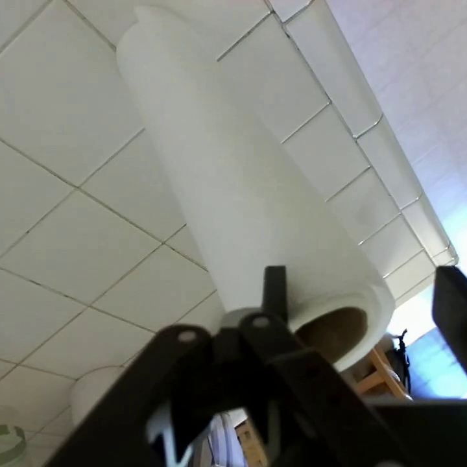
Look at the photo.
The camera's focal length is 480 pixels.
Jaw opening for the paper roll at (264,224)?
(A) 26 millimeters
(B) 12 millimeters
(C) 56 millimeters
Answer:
C
